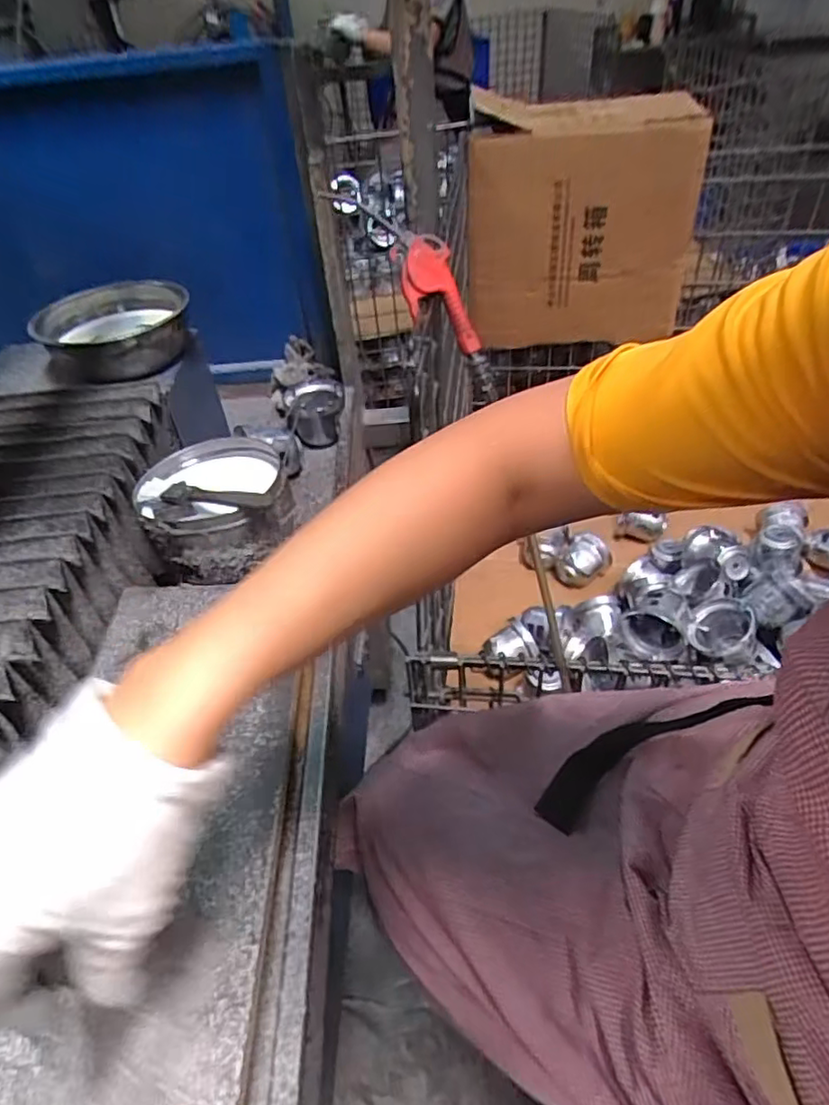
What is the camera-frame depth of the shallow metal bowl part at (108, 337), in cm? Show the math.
Edge pixels: (27, 332), (188, 309)
Real size across the view ≈ 20.8 cm
Size in the image = √((188 - 27)² + (332 - 309)²) = 163 px
Focal length ≈ 640 px
Depth = focal length × real size / size in the image = 640 × 20.8 / 163 = 81.7 cm
